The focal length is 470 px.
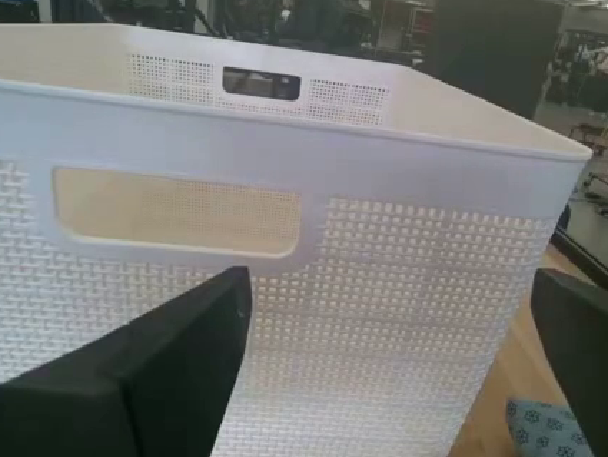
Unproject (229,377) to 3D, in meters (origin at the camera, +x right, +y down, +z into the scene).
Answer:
(-0.015, 0.031, 0.099)

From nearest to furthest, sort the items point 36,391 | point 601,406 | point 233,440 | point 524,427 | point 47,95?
point 36,391, point 601,406, point 47,95, point 233,440, point 524,427

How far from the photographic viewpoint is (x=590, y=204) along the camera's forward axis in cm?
329.7

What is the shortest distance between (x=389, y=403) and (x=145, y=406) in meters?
0.143

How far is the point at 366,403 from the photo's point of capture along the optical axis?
192 millimetres

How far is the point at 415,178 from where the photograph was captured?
143 millimetres

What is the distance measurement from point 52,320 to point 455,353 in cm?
14.5

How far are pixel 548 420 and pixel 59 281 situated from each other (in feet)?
0.934

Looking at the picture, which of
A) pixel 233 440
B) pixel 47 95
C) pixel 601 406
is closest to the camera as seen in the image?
pixel 601 406

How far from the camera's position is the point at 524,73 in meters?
4.257

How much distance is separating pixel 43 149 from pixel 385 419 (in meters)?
0.161

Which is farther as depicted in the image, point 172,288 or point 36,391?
point 172,288

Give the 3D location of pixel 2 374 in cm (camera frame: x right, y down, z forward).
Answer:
(-10.6, 5.1, 17.3)

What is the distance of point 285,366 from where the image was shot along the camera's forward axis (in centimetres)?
17.7

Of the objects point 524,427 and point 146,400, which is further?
point 524,427

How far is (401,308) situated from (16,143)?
0.132 m

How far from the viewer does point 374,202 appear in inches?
5.82

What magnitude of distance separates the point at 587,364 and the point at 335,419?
13.4cm

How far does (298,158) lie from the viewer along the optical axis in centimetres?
13.9

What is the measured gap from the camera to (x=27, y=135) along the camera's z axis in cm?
13.7

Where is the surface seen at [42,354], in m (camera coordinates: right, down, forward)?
(-0.090, 0.044, 0.169)

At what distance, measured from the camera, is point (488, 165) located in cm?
14.0

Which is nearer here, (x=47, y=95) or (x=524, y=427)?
(x=47, y=95)
